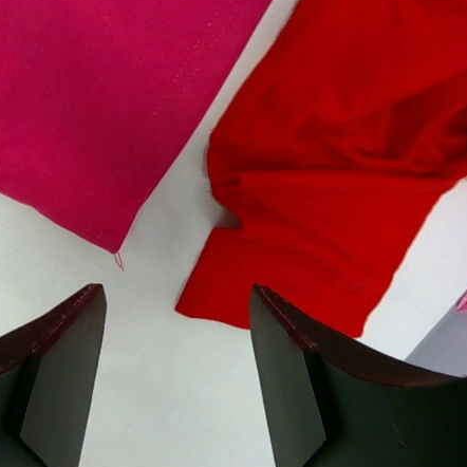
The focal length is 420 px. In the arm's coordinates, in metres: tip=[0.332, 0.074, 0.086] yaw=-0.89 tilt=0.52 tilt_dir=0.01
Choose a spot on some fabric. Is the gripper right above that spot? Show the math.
Fabric: at (379, 99)
Spot straight below the gripper: (125, 213)
Gap right in the image ≈ 0.129 m
Gap up in the image ≈ 0.053 m
Image right, in the arm's axes = (cos(yaw), sin(yaw)) = (cos(-0.89), sin(-0.89)) = (0.629, -0.777)
Image up, in the arm's axes = (-sin(yaw), cos(yaw)) = (0.777, 0.629)
Move = gap right × image right + gap up × image up = 0.129 × (0.629, -0.777) + 0.053 × (0.777, 0.629) = (0.122, -0.067) m
Goal = tip + move = (0.332, 0.074) + (0.122, -0.067) = (0.454, 0.007) m
Distance to move = √(0.122² + (-0.067)²) = 0.139 m
Lined up (within 0.02 m)? 0.139 ≥ 0.02, so no
